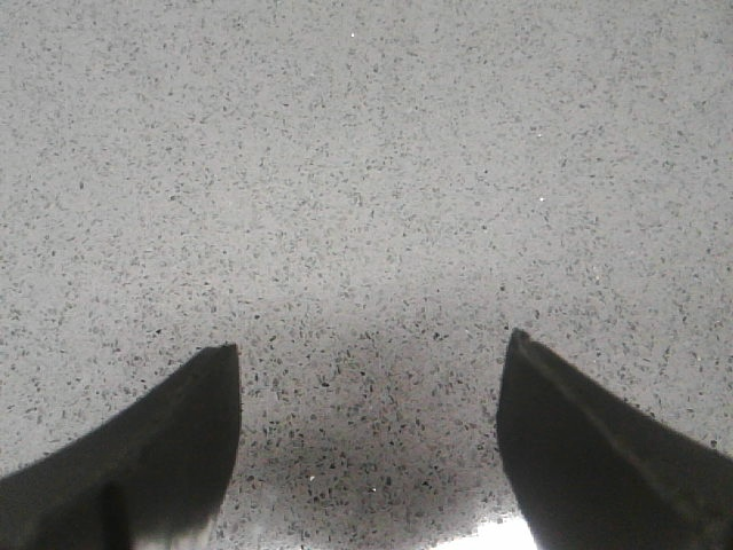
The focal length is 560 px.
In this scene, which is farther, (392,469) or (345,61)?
(345,61)

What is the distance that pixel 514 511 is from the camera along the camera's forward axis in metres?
0.24

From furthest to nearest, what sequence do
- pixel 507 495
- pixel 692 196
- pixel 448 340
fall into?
1. pixel 692 196
2. pixel 448 340
3. pixel 507 495

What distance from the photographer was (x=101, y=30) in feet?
1.09

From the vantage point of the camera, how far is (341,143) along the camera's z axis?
1.000 feet

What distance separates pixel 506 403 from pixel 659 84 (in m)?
0.28

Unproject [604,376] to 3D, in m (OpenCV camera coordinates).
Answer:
(0.109, 0.058, 0.261)

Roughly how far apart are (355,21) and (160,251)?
0.575ft

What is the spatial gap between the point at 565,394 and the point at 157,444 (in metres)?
0.06

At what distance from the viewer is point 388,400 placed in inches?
10.10

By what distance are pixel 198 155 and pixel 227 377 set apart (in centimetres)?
21.7

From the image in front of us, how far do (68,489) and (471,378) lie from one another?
0.21 m

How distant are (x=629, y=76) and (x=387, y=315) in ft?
0.65

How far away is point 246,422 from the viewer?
0.25m

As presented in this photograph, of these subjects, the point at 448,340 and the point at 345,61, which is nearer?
the point at 448,340

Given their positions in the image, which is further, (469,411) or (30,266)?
(30,266)

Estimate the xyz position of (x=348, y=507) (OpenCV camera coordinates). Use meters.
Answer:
(-0.008, 0.110, 0.241)

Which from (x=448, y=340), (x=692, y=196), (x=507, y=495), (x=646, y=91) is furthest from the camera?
(x=646, y=91)

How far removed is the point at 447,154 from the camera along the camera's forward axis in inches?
11.91

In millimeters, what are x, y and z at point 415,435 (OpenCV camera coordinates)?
(21, 83, 251)

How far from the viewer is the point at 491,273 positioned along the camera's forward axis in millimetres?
278

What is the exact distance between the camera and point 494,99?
31.5 cm

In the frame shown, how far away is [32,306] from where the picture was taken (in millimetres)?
272
